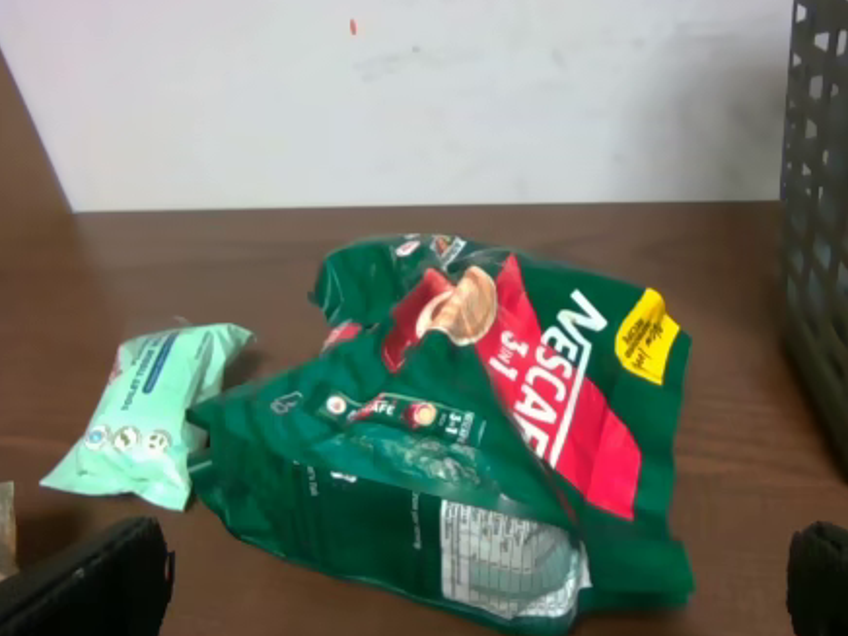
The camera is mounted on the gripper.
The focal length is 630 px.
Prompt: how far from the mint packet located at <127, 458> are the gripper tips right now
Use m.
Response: 0.30 meters in a straight line.

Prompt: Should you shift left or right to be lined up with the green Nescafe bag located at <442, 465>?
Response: Left, judging by the image.

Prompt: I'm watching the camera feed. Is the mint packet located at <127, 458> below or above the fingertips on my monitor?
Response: In the picture, the mint packet located at <127, 458> is above the fingertips.

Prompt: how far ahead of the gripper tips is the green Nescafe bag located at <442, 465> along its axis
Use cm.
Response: The green Nescafe bag located at <442, 465>: 12 centimeters.

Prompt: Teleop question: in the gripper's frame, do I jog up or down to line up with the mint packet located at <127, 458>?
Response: For pointing at the mint packet located at <127, 458>, the required vertical shift in the gripper's frame is down.

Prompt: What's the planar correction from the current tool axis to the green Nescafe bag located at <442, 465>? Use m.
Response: The gripper should go 0.01 meters left and 0.07 meters down.

